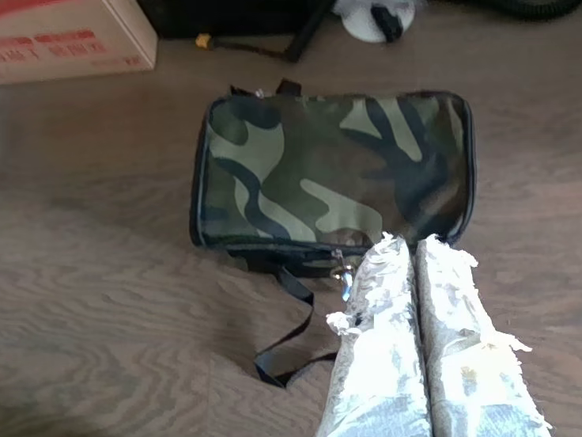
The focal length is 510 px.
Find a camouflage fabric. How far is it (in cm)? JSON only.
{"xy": [329, 171], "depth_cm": 57.3}
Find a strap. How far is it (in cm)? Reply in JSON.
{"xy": [290, 283], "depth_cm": 59.3}
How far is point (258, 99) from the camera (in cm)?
59.9
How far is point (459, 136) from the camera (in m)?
0.571
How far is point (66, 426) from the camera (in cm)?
69.1
